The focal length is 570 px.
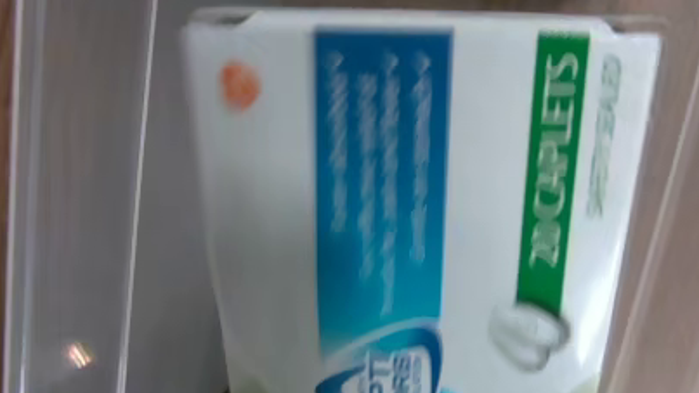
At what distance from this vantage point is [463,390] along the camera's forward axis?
69 millimetres

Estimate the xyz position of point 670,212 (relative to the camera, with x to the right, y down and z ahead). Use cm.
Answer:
(10.8, 0.5, 17.9)

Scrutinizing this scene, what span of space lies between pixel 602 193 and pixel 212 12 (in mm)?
172

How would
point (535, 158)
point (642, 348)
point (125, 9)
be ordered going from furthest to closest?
point (125, 9) > point (642, 348) > point (535, 158)

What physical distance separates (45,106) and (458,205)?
20.7 centimetres

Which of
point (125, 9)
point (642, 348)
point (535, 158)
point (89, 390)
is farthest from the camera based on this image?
point (89, 390)

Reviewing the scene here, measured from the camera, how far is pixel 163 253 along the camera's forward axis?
0.735 feet

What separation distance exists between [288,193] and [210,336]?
0.17 m

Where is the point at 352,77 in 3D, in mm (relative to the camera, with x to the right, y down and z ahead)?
(1, -13, 63)

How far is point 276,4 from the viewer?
0.648ft

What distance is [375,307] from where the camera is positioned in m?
0.07

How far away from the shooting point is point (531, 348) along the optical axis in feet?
0.22

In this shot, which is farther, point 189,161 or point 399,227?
point 189,161

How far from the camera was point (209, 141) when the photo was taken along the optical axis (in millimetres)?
67

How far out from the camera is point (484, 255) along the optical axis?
0.214 feet

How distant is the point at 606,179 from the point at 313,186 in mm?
34

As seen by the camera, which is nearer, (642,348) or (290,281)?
(290,281)

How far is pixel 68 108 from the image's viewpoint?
0.22 metres

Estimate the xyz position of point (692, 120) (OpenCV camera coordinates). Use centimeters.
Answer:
(11.2, -2.5, 17.2)

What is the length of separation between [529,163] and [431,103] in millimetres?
13

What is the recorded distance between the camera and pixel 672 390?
0.615 ft

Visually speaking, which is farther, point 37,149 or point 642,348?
point 37,149
